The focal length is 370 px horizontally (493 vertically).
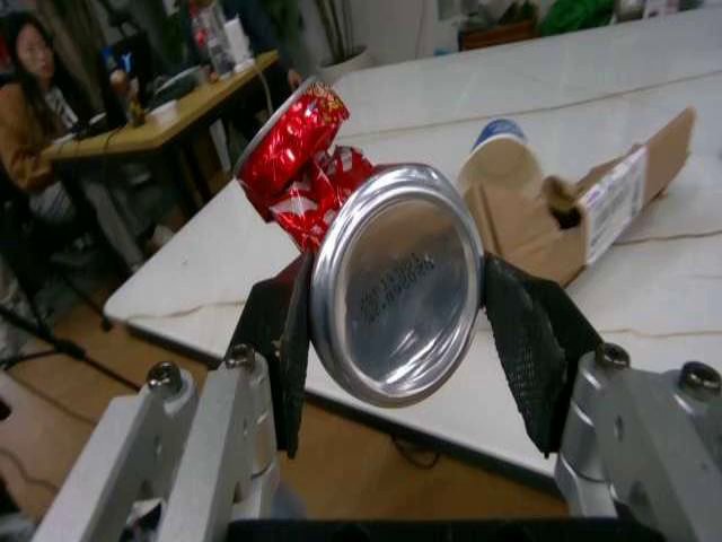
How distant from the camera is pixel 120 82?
1.463 metres

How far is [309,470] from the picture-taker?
46.93 inches

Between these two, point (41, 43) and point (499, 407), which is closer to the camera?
point (499, 407)

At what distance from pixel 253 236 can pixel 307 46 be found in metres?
2.772

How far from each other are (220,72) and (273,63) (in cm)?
27.2

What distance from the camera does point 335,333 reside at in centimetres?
11.4

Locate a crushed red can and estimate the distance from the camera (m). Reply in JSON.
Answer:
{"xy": [372, 260], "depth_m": 0.116}

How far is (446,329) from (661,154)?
317 mm

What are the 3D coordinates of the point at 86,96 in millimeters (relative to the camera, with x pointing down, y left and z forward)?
(-727, 1503, 2005)

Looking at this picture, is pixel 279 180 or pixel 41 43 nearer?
pixel 279 180

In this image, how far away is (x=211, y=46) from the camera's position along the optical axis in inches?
64.38

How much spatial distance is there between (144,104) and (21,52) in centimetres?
69.4

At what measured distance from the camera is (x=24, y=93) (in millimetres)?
1829

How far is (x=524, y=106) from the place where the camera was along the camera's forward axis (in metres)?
0.601

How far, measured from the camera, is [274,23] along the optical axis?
2920 mm

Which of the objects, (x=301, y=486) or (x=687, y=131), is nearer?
(x=687, y=131)

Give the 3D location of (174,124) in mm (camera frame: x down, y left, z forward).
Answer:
(-420, 698, 1386)

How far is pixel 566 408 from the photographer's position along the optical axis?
3.42 inches
